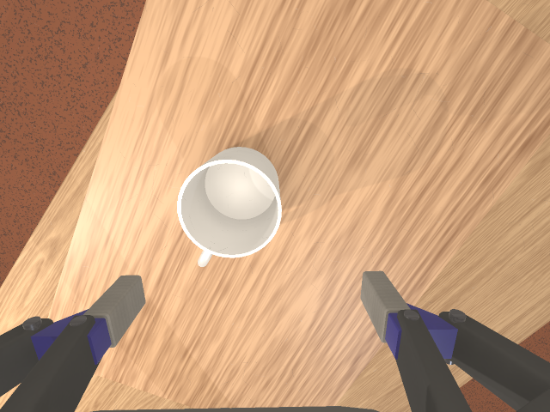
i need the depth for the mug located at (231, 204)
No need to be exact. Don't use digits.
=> thirteen inches
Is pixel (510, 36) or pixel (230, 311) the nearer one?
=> pixel (510, 36)
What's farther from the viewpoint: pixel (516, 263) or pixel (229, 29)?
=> pixel (516, 263)
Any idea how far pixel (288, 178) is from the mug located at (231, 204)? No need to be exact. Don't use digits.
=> three inches
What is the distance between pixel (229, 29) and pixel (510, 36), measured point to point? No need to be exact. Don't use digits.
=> eleven inches
